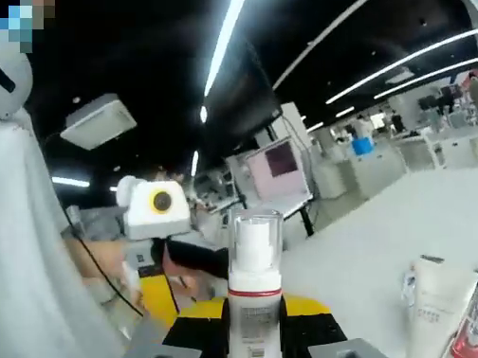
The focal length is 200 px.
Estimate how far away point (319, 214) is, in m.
3.323
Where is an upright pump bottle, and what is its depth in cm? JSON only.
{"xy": [254, 303], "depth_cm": 9.5}
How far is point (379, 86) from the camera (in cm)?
404.3
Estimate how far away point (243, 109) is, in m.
0.691
